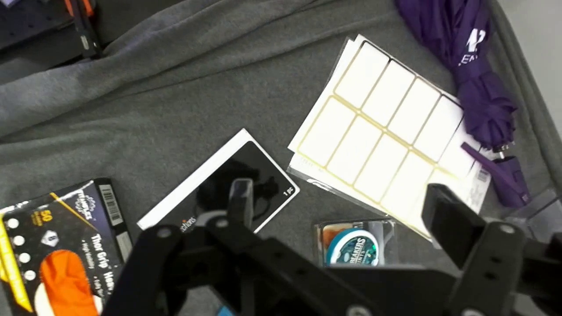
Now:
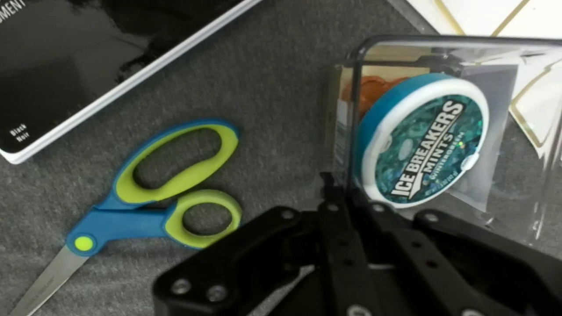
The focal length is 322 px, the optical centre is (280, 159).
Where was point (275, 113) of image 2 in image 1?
[296, 246]
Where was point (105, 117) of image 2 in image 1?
hidden
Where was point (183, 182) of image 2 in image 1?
hidden
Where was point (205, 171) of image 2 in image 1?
hidden
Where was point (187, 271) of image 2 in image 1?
on the gripper
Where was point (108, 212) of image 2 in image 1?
hidden
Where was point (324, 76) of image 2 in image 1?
[314, 226]
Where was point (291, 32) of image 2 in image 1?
[297, 213]
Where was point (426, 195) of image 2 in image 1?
hidden
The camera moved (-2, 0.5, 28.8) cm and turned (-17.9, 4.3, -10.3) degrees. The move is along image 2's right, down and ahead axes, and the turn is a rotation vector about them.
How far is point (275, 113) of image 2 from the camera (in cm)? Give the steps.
Same point in image 1: (296, 246)
Lens distortion: small
Corrected for the turn = (296, 246) rotated by (17.9, -4.3, 10.3) degrees = (265, 143)
Disparity in y = 143 − 113 = 30 px
Pixels from centre = 143 − 159 = -16 px
Depth = (focal length × move down − pixels from centre × move ahead) / disparity = (322 × 0.5 − (-16) × 28.8) / 30 = (161 − (-460.8)) / 30 = 621.8 / 30 = 20.7 cm
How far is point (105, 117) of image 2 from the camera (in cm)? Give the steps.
Same point in image 1: hidden, so can't triangulate
Depth by eye ≈ 18.8 cm
